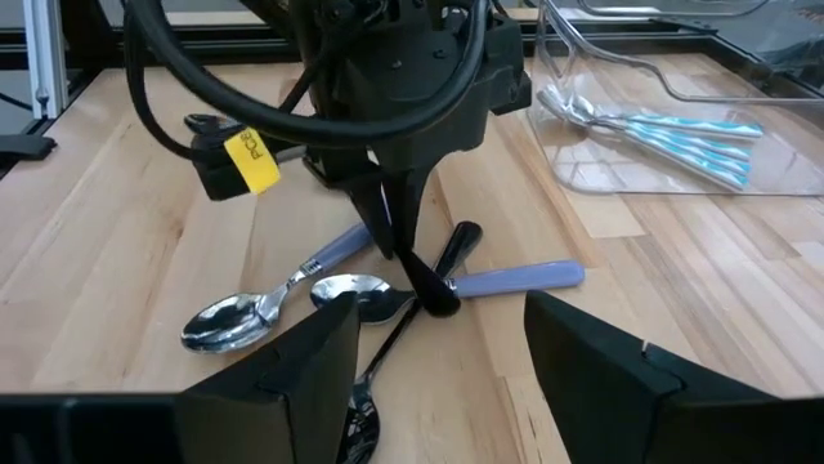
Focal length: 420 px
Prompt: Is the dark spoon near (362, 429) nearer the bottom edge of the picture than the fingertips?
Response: Yes

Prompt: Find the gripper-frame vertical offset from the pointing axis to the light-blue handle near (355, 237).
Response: Down 4.3 cm

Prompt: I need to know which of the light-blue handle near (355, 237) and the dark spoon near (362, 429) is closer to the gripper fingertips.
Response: Nearer: the dark spoon

